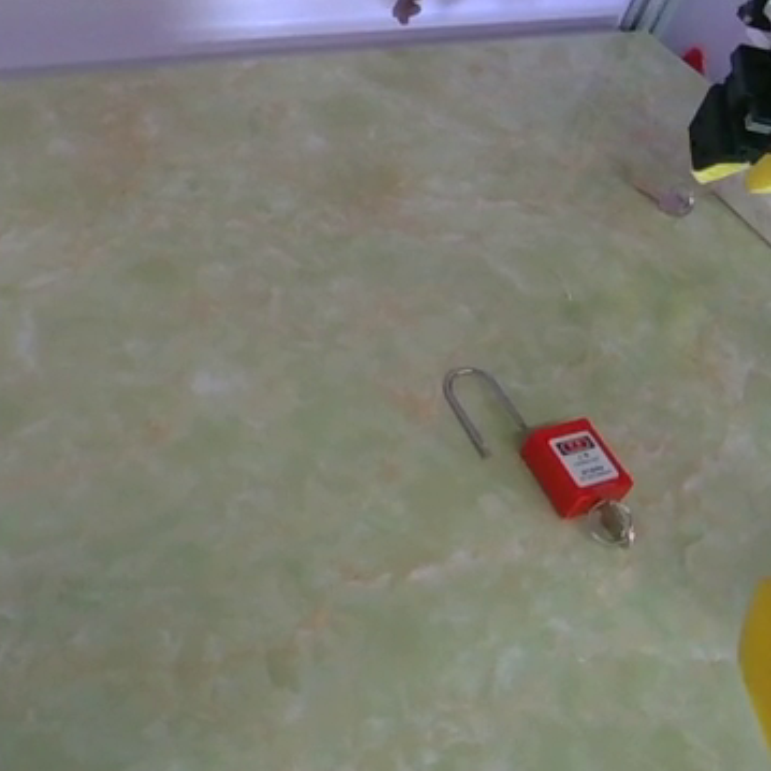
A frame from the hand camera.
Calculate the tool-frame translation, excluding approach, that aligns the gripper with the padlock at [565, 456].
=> Right: 0.127 m; down: 0.215 m.
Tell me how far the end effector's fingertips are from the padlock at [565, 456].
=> 0.375 m.
